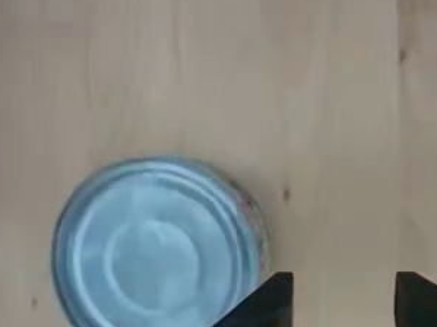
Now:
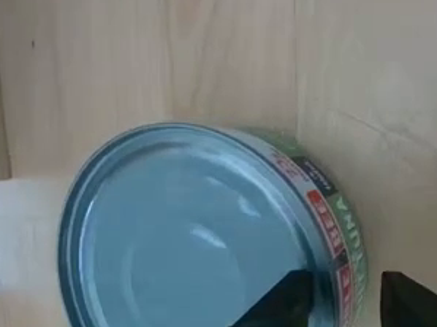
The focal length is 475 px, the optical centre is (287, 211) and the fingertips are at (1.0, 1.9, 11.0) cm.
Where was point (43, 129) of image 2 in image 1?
out of view
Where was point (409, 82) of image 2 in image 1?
[255, 143]
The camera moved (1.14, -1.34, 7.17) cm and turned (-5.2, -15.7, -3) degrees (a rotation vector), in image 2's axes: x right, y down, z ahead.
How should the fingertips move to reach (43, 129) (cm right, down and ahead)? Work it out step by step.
Match in image 1: out of view, so can't triangulate
Depth by eye ≈ 16.8 cm
Right of the camera = (x − centre x) × depth ÷ focal length = (43 − 287) × 16.8 ÷ 475 = -8.6 cm
Down from the camera = (y − centre y) × depth ÷ focal length = (129 − 211) × 16.8 ÷ 475 = -2.9 cm
Offset = (right, down, depth) − fingertips = (-8.6, -2.9, 16.8) − (1.0, 1.9, 11.0) = (-9.6, -4.8, 5.8) cm
Between the fingers? no
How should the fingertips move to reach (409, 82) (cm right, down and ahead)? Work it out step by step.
Match in image 1: (255, 143)
Lens distortion: small
Without the rotation = (255, 143) rotated by (5.2, 15.7, 3) degrees = (392, 98)
Parallax in x = 392 − 409 = -17 px
Pixels from centre = 392 − 287 = 105 px
Depth = (focal length × move right − pixels from centre × move ahead) ÷ parallax = (475 × 1.14 − 105 × 7.17) ÷ (-17) = (541.5 − 752.85) ÷ (-17) = -211.35 ÷ (-17) = 12.4 cm
Right of the camera = (x − centre x) × depth ÷ focal length = (409 − 287) × 12.4 ÷ 475 = 3.2 cm
Down from the camera = (y − centre y) × depth ÷ focal length = (82 − 211) × 12.4 ÷ 475 = -3.4 cm
Offset = (right, down, depth) − fingertips = (3.2, -3.4, 12.4) − (1.0, 1.9, 11.0) = (2.2, -5.3, 1.4) cm
Between the fingers? no
